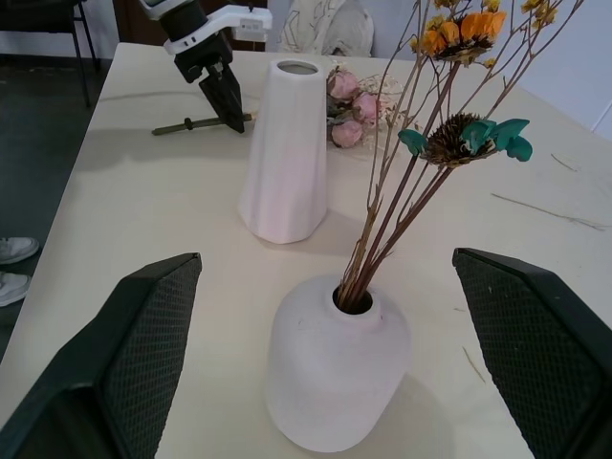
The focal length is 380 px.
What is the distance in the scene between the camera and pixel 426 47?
16.6cm

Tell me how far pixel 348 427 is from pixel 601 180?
0.519 m

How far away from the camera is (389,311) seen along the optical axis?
0.620 feet

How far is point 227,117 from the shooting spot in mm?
444

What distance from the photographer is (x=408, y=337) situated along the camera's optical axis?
18.9 cm

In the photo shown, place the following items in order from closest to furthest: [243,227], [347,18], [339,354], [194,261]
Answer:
[194,261] < [339,354] < [243,227] < [347,18]

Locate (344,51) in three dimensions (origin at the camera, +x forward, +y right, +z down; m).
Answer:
(1.216, 0.146, -0.579)

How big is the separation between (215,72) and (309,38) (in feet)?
3.340

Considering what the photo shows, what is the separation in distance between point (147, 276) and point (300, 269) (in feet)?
0.794

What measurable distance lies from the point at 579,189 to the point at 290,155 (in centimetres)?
41.1

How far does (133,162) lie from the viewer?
1.347 feet

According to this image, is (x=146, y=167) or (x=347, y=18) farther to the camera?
(x=347, y=18)

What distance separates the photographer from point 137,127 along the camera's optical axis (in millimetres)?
466

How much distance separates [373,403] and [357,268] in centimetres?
6.6

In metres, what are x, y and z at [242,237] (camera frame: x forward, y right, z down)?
(0.338, -0.052, 0.008)

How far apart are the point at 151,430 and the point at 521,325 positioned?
2.90 inches

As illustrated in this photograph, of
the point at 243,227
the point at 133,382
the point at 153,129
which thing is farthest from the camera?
the point at 153,129

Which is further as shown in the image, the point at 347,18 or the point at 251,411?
the point at 347,18

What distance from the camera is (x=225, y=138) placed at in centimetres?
47.0

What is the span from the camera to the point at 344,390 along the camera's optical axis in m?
0.170

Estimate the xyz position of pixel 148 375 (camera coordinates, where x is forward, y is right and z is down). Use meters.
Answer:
(0.068, -0.028, 0.027)

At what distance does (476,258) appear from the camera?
9.3 cm
